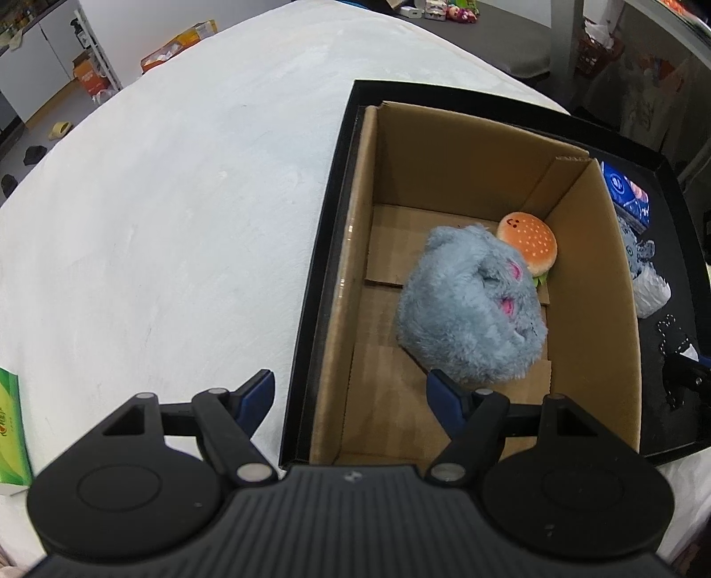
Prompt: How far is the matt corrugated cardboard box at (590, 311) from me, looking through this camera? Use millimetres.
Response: About 162 millimetres.

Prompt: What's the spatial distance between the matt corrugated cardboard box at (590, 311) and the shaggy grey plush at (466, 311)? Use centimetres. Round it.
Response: I'd say 9 centimetres.

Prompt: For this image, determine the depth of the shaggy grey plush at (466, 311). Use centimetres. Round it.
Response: 15 centimetres.

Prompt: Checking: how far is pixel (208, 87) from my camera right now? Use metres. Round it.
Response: 0.36 metres or so.

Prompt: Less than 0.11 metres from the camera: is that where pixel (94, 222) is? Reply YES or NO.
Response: NO

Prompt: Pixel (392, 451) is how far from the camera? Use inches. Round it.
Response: 7 inches, roughly.

